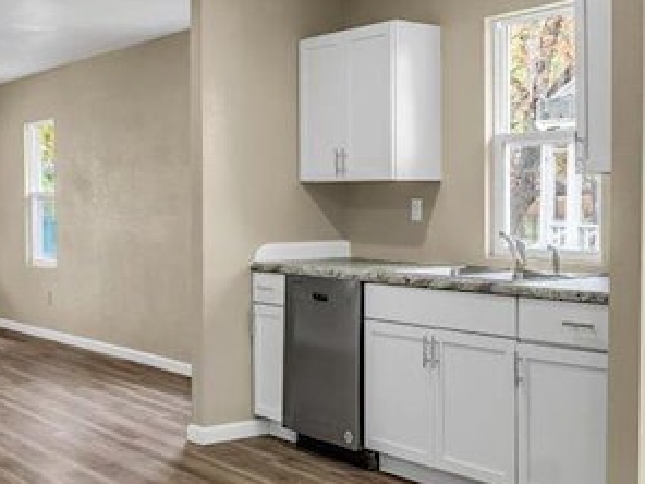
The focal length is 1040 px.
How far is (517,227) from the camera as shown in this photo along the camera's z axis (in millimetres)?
4875

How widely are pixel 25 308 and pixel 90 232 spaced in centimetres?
171

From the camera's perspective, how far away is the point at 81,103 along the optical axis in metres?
8.89

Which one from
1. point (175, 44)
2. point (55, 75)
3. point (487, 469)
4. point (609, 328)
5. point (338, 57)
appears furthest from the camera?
point (55, 75)

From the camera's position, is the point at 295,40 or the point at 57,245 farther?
the point at 57,245

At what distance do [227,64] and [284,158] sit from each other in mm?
588

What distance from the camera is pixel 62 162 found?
9.23m

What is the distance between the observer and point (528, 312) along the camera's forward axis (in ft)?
12.8

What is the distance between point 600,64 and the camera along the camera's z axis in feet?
12.3

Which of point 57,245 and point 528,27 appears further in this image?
point 57,245

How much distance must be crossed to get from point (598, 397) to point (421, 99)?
1993mm

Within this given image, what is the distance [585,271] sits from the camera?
4.48 meters

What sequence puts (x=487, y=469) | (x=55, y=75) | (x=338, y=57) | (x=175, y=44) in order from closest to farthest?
1. (x=487, y=469)
2. (x=338, y=57)
3. (x=175, y=44)
4. (x=55, y=75)

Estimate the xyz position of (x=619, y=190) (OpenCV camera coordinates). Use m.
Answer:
(0.93, -0.16, 3.23)

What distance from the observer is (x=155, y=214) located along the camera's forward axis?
25.5 ft

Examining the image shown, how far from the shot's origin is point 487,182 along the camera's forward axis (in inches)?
194

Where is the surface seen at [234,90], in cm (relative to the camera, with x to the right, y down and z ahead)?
(-45, -78, 541)

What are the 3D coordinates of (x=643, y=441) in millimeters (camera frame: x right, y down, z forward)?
(999, 620, 3198)

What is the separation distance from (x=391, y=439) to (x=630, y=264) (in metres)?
1.79

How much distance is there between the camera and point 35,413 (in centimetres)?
624

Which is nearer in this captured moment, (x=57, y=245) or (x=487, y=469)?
(x=487, y=469)

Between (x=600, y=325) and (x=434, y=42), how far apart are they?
2040 millimetres

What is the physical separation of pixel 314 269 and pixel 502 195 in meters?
0.96
